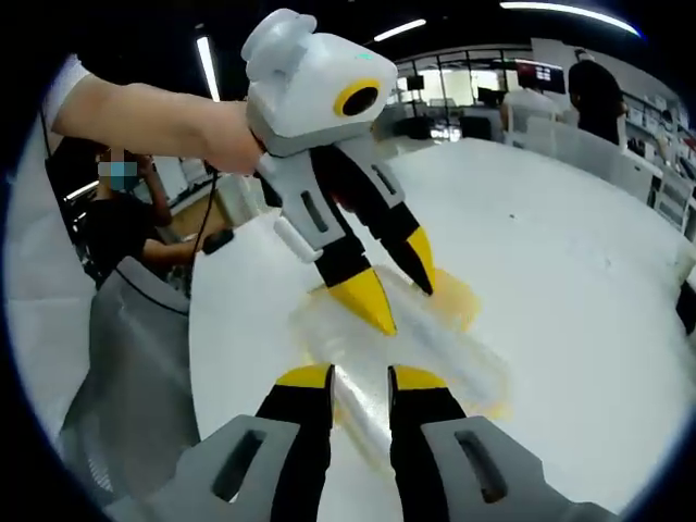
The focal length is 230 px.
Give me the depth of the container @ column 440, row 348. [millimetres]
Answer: 213 millimetres.
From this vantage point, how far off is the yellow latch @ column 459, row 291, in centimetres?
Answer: 26.0 centimetres.
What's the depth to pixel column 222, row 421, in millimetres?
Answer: 183 millimetres.
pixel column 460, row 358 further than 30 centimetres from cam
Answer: No.
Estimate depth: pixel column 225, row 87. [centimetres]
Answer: 294.6 centimetres.
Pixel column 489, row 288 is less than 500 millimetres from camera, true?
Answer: Yes.
